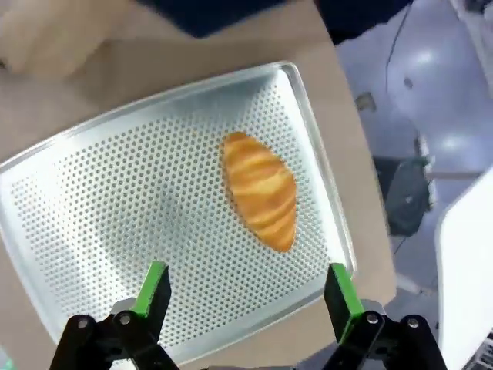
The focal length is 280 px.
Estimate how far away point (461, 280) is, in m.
0.48
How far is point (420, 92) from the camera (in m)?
1.57
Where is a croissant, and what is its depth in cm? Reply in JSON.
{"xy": [260, 190], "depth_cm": 27.6}
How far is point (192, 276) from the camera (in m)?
0.31
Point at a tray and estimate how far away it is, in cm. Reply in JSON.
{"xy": [116, 200], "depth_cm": 28.0}
